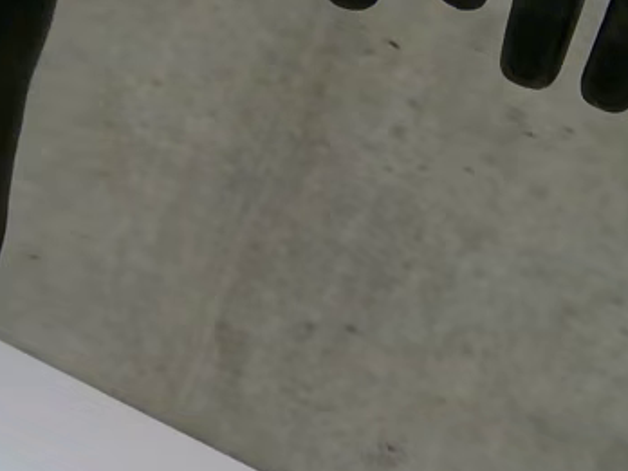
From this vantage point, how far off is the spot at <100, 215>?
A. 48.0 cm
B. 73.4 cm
B
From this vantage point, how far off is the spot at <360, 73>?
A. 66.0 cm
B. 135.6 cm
A
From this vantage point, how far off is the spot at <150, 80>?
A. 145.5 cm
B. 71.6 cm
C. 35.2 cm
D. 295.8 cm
B
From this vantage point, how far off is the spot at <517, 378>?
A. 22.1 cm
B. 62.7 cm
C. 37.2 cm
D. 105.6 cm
B
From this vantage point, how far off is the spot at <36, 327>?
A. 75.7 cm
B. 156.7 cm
A
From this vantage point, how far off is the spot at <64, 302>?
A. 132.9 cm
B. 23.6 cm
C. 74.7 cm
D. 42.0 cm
C
